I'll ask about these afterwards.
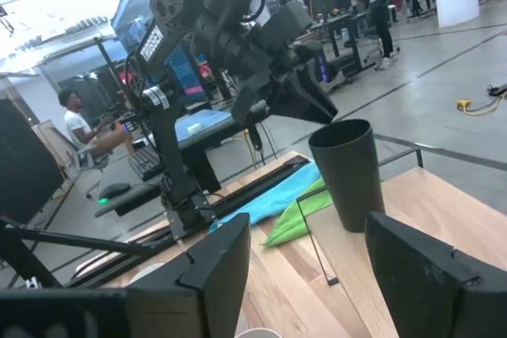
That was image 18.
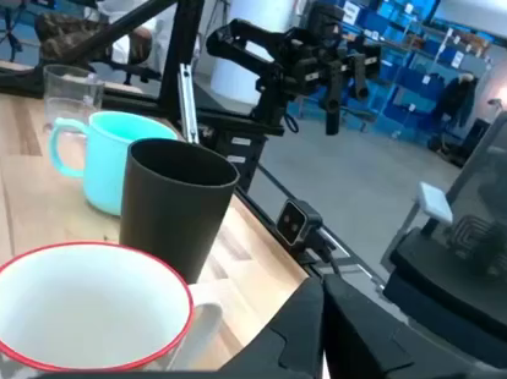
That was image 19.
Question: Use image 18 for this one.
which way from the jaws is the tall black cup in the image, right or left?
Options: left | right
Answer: right

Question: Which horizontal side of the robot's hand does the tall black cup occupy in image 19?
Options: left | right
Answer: left

